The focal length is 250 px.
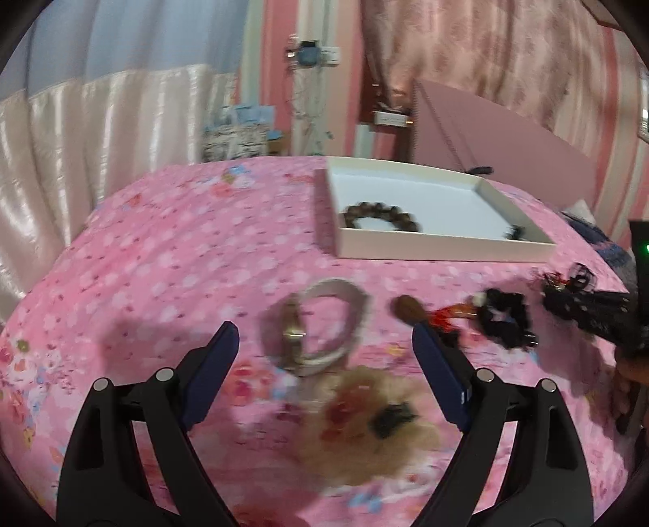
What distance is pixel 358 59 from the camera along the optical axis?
0.829 metres

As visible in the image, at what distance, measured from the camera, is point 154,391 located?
56 mm

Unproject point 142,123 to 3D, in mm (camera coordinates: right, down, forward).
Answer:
(-393, -294, 378)

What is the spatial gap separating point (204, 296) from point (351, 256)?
139mm

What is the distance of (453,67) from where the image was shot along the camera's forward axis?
2.680 ft

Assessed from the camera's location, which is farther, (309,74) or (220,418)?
(309,74)

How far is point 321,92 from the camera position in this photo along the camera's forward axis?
927 mm

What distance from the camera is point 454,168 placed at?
102.8 centimetres

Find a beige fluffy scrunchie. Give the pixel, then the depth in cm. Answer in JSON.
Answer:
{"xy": [365, 425], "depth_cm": 11.1}

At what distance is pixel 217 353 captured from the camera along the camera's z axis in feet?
0.280

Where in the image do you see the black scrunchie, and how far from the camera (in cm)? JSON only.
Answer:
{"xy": [503, 320], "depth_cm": 17.8}

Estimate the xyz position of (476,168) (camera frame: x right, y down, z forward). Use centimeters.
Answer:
(75.7, -44.4, 101.6)

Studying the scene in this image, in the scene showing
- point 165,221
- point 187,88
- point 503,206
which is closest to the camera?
point 165,221

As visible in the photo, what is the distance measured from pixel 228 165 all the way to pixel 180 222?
22.6 cm

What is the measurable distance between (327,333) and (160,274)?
163 mm

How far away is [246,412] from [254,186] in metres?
0.322

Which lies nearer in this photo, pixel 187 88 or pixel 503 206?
pixel 503 206

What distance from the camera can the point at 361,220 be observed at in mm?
297

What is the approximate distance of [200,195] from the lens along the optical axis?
1.062 feet

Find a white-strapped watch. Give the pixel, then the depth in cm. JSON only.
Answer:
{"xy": [320, 324], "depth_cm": 17.9}

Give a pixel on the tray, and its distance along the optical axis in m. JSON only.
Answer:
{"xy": [406, 247], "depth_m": 0.236}
